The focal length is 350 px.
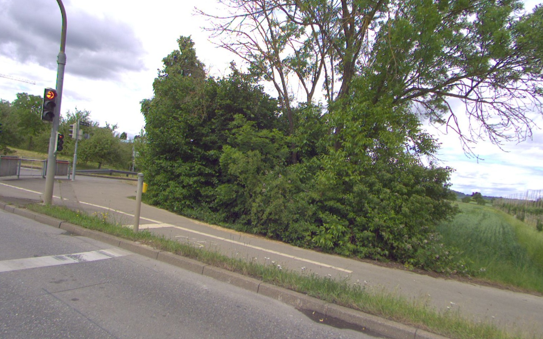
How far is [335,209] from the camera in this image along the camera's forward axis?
11.0 meters

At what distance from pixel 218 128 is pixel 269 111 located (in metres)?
3.00

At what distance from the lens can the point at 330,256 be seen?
31.3 feet

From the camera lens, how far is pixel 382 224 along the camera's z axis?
9.66 metres

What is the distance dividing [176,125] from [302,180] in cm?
541

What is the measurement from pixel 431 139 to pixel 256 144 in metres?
5.93

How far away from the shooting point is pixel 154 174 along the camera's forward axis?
47.6ft

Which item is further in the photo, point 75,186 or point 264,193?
point 75,186

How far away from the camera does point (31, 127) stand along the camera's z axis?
5700 centimetres

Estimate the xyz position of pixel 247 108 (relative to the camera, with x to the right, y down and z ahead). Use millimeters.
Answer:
(-972, -2327, 13946)

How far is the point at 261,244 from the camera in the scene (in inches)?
372

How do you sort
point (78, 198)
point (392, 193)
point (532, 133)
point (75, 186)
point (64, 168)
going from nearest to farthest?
point (532, 133) < point (392, 193) < point (78, 198) < point (75, 186) < point (64, 168)

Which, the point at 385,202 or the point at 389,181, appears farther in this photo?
the point at 389,181

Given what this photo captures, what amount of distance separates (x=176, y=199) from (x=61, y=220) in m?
5.73

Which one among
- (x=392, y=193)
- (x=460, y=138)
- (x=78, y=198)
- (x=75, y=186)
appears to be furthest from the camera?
(x=75, y=186)

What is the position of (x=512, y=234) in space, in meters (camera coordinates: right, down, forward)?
(15.07, 3.91, 22.27)

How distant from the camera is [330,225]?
994 centimetres

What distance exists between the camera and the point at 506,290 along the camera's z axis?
8.67 meters

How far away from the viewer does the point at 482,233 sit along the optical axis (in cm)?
2005

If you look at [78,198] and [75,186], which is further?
[75,186]

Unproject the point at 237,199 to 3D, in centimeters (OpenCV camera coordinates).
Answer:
(-121, 101, 1229)

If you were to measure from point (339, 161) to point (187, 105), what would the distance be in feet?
21.2

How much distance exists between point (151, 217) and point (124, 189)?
9.90 metres
